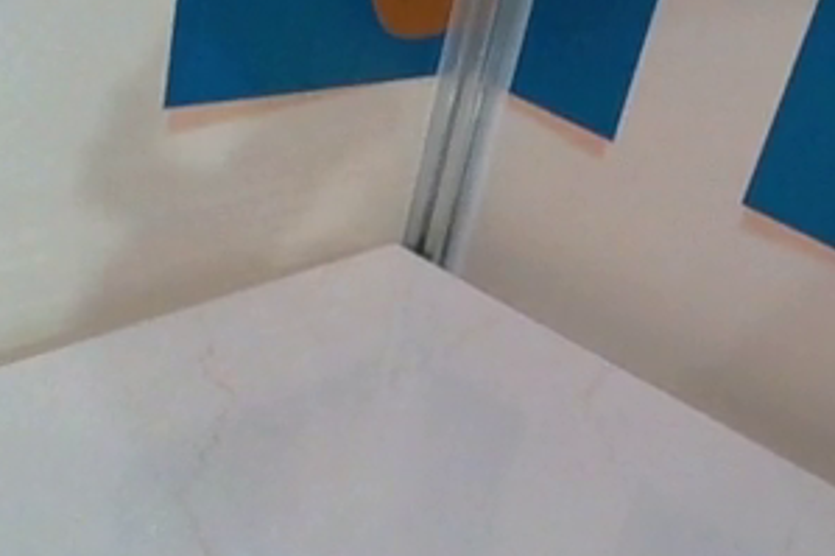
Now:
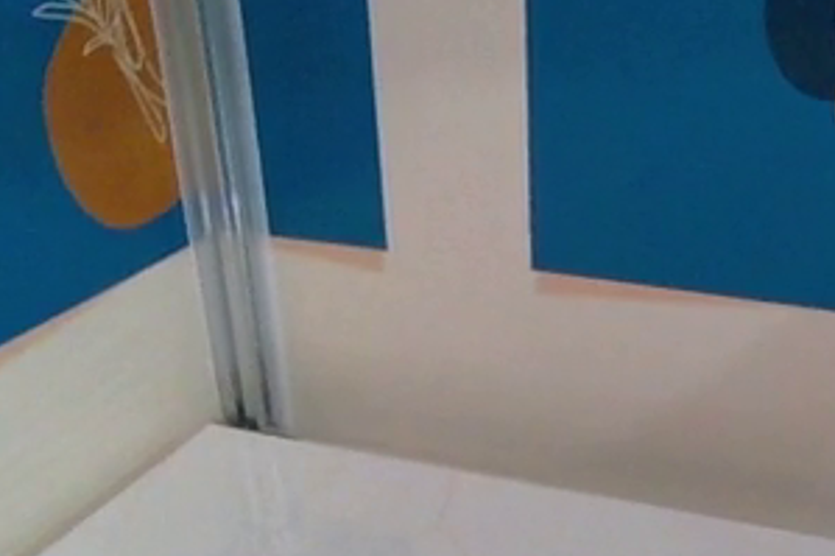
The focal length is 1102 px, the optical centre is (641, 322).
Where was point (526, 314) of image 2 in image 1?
[716, 241]
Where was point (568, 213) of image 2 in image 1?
[796, 164]
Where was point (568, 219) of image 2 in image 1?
[794, 169]
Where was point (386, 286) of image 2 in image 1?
[597, 174]
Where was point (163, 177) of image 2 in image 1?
[441, 4]
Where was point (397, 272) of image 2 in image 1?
[614, 164]
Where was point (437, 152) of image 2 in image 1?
[696, 66]
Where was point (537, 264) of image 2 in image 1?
[748, 200]
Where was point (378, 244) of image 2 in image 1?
[606, 133]
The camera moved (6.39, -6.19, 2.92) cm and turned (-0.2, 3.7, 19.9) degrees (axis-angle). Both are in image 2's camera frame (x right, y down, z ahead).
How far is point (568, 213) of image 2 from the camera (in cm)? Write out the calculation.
Same point in image 1: (796, 164)
Lens distortion: small
Corrected for the turn = (796, 164) rotated by (0.2, -3.7, -19.9) degrees = (662, 130)
Parallax in x = 662 - 568 = 94 px
Pixels from centre = 662 - 641 = 21 px
Depth = (focal length * move right - pixels from centre * move ahead) / parallax = (1102 * 6.39 - 21 * 2.92) / 94 = (7041.78 - 61.32) / 94 = 6980.46 / 94 = 74.3 cm
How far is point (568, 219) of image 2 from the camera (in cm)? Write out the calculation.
Same point in image 1: (794, 169)
Lens distortion: small
Corrected for the turn = (794, 169) rotated by (0.2, -3.7, -19.9) degrees = (662, 135)
Parallax in x = 662 - 568 = 94 px
Pixels from centre = 662 - 641 = 21 px
Depth = (focal length * move right - pixels from centre * move ahead) / parallax = (1102 * 6.39 - 21 * 2.92) / 94 = (7041.78 - 61.32) / 94 = 6980.46 / 94 = 74.3 cm
